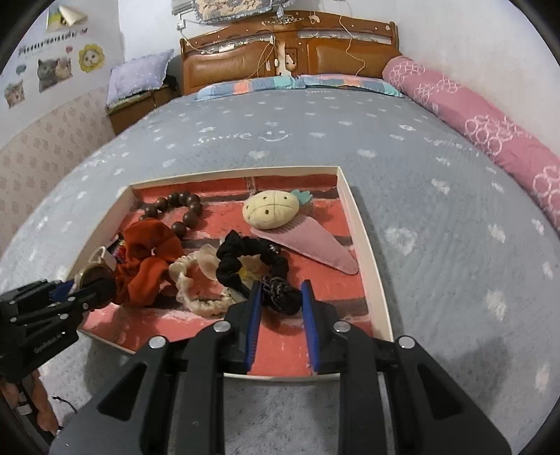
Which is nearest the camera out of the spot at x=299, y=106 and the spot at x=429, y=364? spot at x=429, y=364
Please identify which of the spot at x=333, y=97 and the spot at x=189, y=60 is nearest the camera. spot at x=333, y=97
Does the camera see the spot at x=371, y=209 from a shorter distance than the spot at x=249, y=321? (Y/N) N
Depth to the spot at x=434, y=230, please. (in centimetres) 21.2
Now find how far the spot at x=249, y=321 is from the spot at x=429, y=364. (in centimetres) 6.9
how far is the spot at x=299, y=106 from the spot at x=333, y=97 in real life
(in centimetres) 26.6
